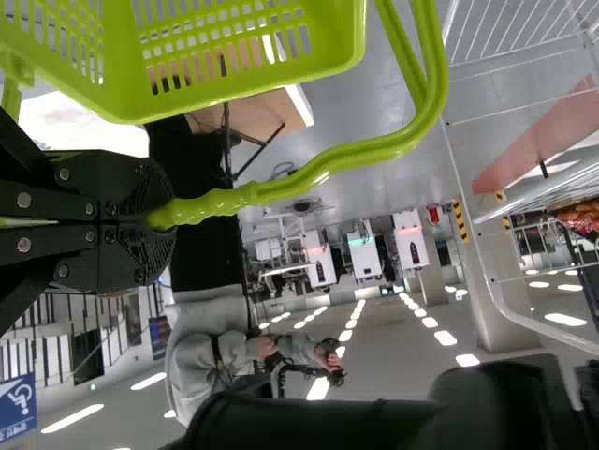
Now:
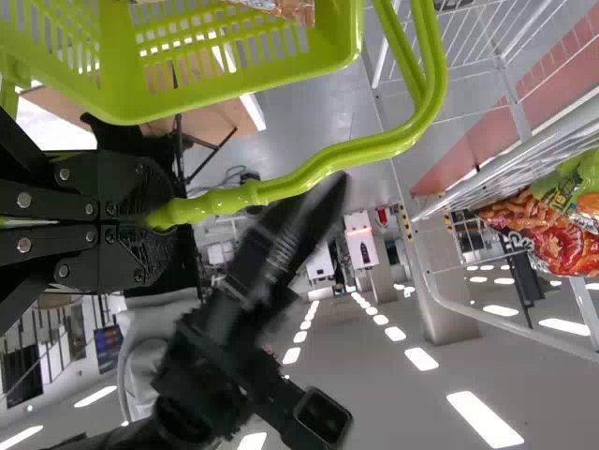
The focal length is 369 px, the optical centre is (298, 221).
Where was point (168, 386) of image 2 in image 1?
moved
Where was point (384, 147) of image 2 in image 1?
moved
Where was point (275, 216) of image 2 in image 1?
moved
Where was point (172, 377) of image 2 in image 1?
moved
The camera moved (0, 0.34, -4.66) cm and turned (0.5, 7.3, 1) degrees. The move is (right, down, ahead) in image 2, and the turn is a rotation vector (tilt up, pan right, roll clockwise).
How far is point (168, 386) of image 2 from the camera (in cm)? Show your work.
In image 1: it moved, so can't triangulate
Depth by eye ≈ 28.9 cm
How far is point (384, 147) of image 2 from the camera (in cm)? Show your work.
In image 1: it moved, so can't triangulate
Depth by eye ≈ 18.8 cm
